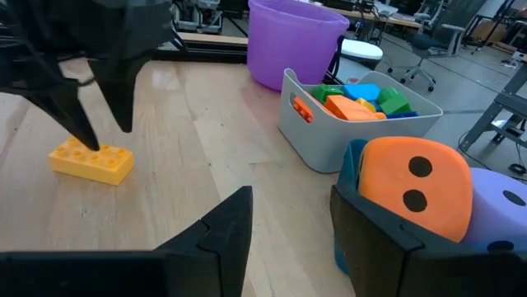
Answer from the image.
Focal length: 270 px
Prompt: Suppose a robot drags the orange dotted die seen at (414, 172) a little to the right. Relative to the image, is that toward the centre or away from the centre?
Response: Away from the centre.

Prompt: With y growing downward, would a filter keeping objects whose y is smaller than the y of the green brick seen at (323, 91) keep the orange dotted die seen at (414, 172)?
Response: No.

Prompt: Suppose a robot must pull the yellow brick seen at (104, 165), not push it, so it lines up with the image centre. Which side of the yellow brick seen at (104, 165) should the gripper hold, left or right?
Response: Right.

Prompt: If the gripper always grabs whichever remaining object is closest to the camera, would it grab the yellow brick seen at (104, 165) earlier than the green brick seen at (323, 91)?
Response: Yes.

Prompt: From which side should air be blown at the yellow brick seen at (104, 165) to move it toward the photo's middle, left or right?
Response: Left.

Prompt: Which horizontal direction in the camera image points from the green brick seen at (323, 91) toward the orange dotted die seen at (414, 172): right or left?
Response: Right.

